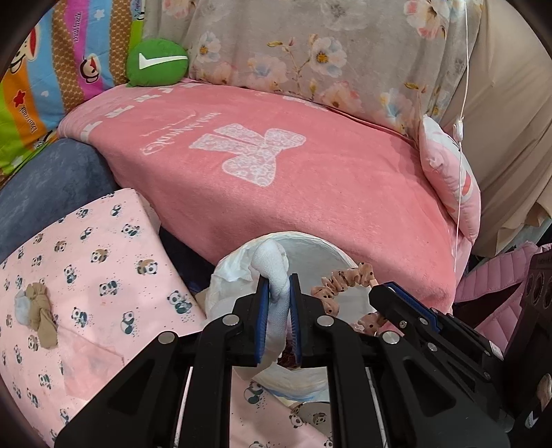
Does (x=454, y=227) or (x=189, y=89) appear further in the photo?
(x=189, y=89)

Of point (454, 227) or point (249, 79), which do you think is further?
point (249, 79)

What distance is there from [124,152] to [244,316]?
0.543 meters

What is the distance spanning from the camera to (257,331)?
0.074m

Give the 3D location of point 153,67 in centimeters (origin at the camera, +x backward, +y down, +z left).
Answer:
(-68.7, -79.3, 63.6)

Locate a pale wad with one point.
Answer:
[22, 307]

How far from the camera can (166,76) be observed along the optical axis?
0.758 m

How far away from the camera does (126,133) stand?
0.428m

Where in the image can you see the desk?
(86, 276)

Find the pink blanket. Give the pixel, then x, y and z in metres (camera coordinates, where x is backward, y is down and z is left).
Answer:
[276,179], at (-0.402, -0.089, 0.009)

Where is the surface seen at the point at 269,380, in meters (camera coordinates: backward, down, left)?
(-0.195, 0.175, 0.013)

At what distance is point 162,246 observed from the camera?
0.311 metres

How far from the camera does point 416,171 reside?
0.586m

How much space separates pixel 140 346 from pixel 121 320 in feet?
0.153

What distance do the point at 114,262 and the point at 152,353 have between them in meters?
0.298

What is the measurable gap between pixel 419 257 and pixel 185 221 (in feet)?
1.679

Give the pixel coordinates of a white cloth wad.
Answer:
(276, 276)

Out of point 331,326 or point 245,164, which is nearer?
point 331,326

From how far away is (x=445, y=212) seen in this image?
0.573 meters

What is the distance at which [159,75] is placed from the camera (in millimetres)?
733

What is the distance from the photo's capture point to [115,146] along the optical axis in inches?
16.17
